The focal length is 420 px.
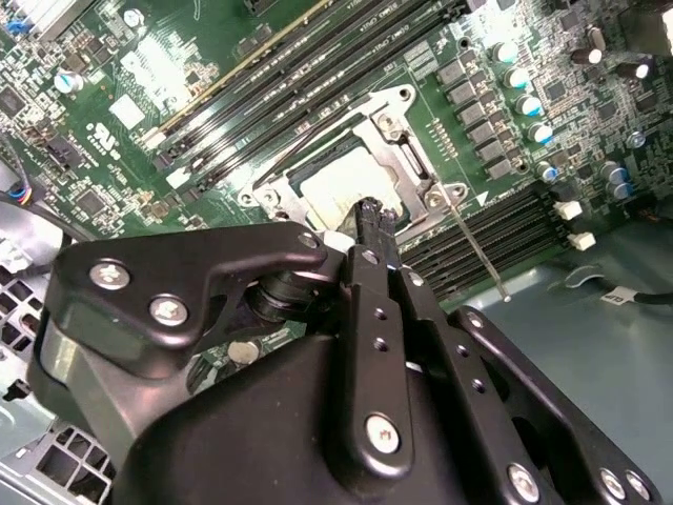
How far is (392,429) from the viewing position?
0.066 metres

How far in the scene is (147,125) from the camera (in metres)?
0.203

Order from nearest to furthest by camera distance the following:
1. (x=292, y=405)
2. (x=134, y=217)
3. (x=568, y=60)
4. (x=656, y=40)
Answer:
(x=292, y=405), (x=656, y=40), (x=568, y=60), (x=134, y=217)

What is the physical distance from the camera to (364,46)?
0.592 feet

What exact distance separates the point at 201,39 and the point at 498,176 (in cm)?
15.1

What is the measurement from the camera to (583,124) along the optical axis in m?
0.194

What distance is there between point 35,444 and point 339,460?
0.784 feet

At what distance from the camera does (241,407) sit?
65 mm

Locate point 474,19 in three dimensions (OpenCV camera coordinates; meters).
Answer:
(0.060, -0.098, 0.176)

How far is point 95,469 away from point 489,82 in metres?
0.299

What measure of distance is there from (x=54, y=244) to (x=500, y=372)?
0.261m

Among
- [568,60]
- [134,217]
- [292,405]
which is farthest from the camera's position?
[134,217]

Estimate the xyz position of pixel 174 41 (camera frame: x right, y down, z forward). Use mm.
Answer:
(-72, -93, 185)

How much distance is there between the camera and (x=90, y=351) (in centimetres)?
7.0

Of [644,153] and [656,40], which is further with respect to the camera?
[644,153]

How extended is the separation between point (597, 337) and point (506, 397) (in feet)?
0.351

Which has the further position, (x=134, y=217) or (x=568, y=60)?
(x=134, y=217)

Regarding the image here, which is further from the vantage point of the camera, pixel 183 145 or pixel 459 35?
pixel 183 145

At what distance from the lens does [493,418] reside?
78 mm

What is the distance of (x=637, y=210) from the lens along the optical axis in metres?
0.210

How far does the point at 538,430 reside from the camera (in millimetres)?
97

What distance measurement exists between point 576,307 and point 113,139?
24.3cm

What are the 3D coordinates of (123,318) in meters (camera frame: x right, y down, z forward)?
(-0.034, 0.011, 0.066)
